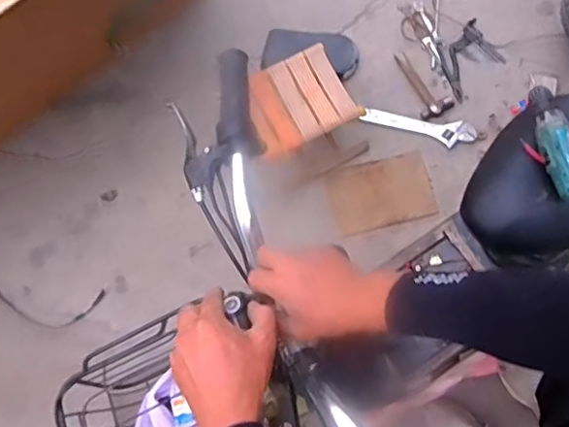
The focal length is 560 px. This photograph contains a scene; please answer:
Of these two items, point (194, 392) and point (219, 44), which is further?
point (219, 44)

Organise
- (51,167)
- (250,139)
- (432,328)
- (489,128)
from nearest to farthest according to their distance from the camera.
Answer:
(432,328) < (250,139) < (489,128) < (51,167)

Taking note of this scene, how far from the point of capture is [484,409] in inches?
49.51

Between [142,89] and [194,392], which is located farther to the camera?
[142,89]

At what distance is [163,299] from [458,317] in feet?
3.958

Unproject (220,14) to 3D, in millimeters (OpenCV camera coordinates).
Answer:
(-183, -588, 1675)

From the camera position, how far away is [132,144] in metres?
1.700

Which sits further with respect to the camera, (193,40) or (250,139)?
(193,40)

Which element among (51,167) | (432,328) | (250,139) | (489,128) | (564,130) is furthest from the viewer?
(51,167)

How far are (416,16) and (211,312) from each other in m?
1.380

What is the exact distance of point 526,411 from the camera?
1.212 meters

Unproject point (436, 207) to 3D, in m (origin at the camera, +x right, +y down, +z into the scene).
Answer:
(0.415, -0.016, 1.487)

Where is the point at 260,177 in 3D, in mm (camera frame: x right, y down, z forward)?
(-60, -99, 1533)

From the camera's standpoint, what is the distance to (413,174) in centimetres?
154.3

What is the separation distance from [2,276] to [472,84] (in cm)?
144.0

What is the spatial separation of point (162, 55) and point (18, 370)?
3.043 feet

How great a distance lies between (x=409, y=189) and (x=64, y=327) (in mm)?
1003

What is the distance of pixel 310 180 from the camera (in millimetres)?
1557

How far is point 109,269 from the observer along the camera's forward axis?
5.386ft

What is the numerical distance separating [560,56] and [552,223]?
0.900 meters

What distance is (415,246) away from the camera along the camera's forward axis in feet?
4.176

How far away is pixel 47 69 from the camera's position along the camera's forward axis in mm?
1866

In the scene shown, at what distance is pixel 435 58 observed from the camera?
5.311 ft
